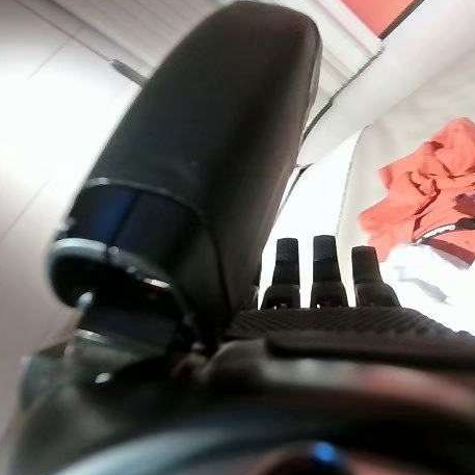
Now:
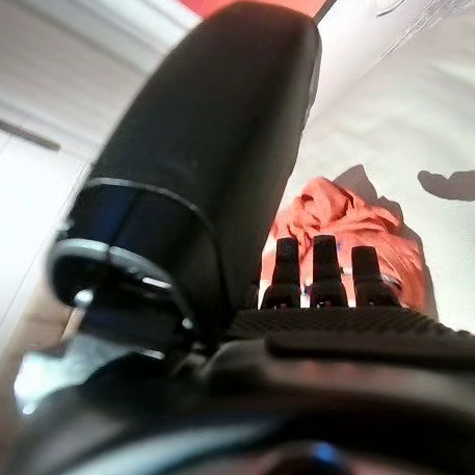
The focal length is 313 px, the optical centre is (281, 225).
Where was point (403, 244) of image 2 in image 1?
out of view
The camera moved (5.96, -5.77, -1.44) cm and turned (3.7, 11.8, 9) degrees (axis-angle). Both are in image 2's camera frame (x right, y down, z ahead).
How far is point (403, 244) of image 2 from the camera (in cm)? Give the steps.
In image 1: out of view, so can't triangulate
Estimated depth ≈ 37.0 cm
